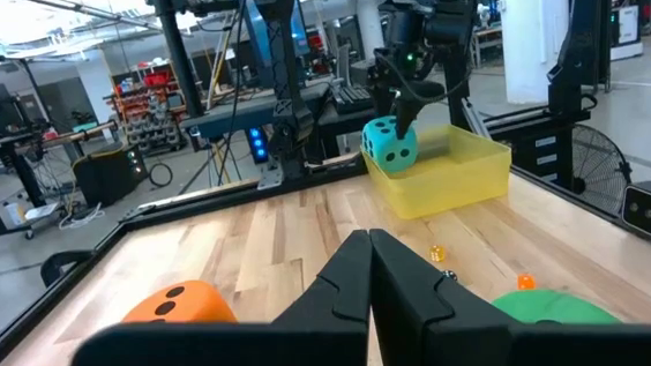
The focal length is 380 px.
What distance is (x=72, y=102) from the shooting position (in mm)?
4741

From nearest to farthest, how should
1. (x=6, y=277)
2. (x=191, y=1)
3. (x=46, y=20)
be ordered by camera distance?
(x=191, y=1)
(x=6, y=277)
(x=46, y=20)

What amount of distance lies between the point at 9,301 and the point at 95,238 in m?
0.84

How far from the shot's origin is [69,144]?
15.019 ft

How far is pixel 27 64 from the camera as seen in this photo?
4503 mm

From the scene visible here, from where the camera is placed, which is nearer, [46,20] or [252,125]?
[252,125]

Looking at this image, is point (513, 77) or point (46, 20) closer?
point (513, 77)

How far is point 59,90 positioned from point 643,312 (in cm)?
578.0

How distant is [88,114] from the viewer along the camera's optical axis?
15.788 feet

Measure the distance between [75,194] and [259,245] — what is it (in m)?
4.90

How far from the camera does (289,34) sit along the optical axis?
682mm

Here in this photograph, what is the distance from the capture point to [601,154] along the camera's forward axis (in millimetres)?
1741

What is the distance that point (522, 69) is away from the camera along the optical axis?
391.2cm

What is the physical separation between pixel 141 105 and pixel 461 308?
5.38 meters

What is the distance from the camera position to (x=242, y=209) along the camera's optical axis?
748mm

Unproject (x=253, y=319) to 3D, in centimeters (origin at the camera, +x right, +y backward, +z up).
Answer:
(-7.8, -41.0, -14.8)

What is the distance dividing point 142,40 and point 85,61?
0.72 metres

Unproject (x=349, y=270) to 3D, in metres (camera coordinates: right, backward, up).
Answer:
(0.005, -0.077, -0.018)

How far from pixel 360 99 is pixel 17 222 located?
456.6 cm

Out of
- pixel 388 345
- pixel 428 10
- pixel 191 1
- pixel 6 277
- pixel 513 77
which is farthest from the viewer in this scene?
pixel 513 77

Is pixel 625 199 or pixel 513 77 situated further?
pixel 513 77

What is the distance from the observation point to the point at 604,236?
400 mm

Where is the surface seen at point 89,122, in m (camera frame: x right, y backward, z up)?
(-3.031, -4.839, 0.772)
